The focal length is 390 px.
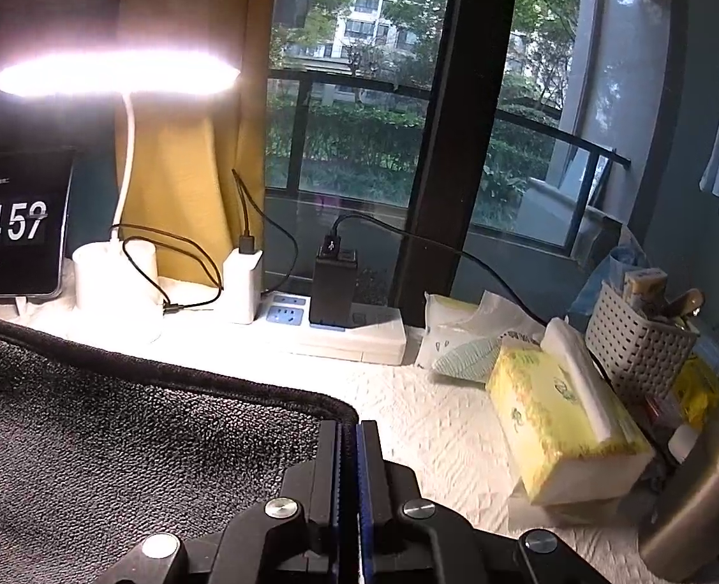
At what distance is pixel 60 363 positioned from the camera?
0.469 feet

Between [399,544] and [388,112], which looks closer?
[399,544]

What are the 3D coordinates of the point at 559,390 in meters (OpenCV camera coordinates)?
(0.140, 0.066, 0.244)

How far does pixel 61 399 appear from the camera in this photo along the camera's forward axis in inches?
5.29

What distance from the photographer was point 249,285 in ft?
1.113

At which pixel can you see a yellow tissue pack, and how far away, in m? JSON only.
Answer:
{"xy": [563, 421], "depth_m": 0.216}

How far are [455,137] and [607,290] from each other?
244 mm

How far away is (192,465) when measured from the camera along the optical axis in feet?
0.404

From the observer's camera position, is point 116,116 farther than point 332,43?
No

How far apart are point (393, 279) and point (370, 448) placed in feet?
1.411

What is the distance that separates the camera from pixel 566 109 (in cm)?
215.5

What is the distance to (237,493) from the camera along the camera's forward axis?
118mm

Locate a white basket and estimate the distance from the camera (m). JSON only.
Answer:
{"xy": [639, 338], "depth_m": 0.299}

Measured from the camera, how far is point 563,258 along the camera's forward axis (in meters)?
1.916

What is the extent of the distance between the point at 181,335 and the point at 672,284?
7.705ft

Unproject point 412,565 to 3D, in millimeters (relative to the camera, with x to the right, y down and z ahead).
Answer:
(11, 51, 61)

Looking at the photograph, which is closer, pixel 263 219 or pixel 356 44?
pixel 263 219

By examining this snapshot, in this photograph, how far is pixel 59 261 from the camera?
0.350m

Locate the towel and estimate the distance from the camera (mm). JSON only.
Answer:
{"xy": [65, 434], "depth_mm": 125}
